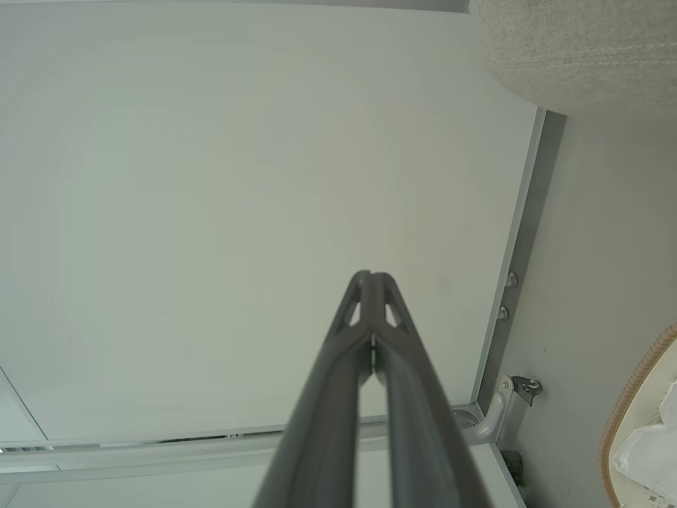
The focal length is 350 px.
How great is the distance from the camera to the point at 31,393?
840 mm

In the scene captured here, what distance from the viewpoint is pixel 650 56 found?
0.158m

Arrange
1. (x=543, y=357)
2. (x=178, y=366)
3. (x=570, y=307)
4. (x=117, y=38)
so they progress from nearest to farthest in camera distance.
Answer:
1. (x=117, y=38)
2. (x=570, y=307)
3. (x=543, y=357)
4. (x=178, y=366)

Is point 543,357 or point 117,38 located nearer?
point 117,38

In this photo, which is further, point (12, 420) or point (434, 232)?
point (12, 420)

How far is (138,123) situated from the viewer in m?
0.593

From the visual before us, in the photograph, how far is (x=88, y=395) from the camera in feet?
2.808

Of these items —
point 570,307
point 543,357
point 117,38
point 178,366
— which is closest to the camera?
point 117,38

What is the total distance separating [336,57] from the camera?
566 millimetres

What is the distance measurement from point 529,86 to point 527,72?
0.069ft

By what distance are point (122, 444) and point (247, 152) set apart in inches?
34.06

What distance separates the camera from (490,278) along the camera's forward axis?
781mm

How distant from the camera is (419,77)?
0.586m

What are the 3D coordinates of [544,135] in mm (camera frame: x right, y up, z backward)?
(437, 252, -707)

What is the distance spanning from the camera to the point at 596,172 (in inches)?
22.71

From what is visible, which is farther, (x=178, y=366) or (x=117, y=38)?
(x=178, y=366)

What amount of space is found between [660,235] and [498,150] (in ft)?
0.976

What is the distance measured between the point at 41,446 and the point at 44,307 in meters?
0.467

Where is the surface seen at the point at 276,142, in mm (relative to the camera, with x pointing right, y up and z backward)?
(-110, 196, -621)

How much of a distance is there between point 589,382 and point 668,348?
337mm

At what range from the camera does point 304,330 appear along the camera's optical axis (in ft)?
2.658

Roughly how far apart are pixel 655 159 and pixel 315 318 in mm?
674

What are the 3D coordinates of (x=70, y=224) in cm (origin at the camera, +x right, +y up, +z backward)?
(-49.5, 5.4, -65.9)
